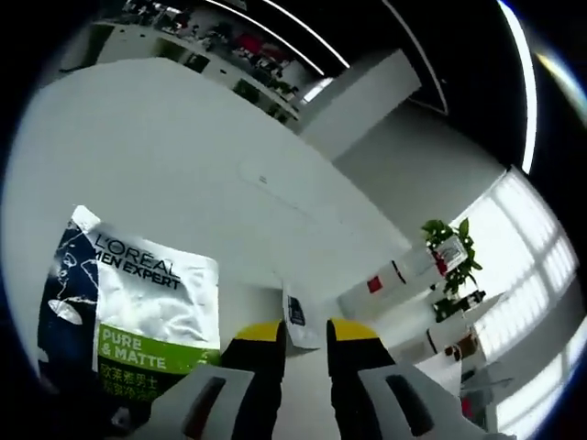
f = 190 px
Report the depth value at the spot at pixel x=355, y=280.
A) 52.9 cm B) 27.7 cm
B
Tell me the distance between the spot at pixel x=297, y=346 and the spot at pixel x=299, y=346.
0.2 cm.
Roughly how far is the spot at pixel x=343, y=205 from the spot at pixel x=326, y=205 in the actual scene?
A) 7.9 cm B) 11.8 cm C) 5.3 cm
B
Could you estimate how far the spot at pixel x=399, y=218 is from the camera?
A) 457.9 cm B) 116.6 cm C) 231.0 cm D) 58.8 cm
C
